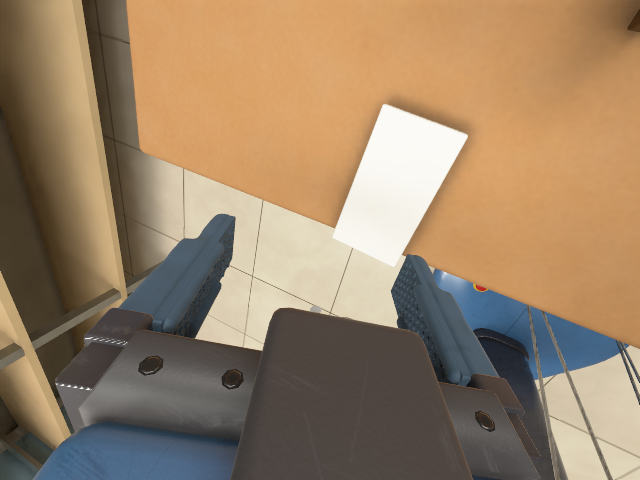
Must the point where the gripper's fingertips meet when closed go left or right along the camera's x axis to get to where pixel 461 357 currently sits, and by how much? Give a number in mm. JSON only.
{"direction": "right", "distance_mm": 50}

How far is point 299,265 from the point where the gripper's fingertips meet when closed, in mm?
1326

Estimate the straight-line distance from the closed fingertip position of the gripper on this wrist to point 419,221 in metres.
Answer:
0.164

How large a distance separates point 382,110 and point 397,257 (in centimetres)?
15.0

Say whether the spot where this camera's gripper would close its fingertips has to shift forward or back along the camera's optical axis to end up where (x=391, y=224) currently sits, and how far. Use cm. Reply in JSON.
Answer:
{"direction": "forward", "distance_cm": 13.7}

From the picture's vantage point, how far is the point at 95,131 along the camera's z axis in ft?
3.680

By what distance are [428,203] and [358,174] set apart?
2.96 inches

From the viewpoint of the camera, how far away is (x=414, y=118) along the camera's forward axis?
0.816 feet

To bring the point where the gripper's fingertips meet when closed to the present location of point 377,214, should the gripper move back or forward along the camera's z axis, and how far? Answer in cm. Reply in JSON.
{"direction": "forward", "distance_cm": 13.9}

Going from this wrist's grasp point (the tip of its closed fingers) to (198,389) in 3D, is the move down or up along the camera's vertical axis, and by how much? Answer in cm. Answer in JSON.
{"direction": "down", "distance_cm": 2.2}

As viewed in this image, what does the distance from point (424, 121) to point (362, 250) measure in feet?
0.476

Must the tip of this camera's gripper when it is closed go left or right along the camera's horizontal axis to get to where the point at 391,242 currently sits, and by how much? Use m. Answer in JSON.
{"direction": "right", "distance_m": 0.079}

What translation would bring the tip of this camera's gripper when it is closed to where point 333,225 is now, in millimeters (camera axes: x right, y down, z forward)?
(17, -27, 182)

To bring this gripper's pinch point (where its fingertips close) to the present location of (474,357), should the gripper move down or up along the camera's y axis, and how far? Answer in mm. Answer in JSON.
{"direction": "down", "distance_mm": 32}

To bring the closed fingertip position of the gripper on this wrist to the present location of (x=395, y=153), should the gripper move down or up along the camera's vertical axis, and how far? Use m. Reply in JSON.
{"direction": "up", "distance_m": 0.092}

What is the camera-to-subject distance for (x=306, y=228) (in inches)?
53.75

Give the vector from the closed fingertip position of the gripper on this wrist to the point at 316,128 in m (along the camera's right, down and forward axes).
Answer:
(-0.003, -0.129, 0.141)

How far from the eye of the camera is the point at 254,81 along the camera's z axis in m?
0.304

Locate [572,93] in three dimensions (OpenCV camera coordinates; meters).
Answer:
(0.195, -0.113, 0.216)

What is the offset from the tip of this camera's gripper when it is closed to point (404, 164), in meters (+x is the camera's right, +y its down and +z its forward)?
(0.082, -0.081, 0.109)
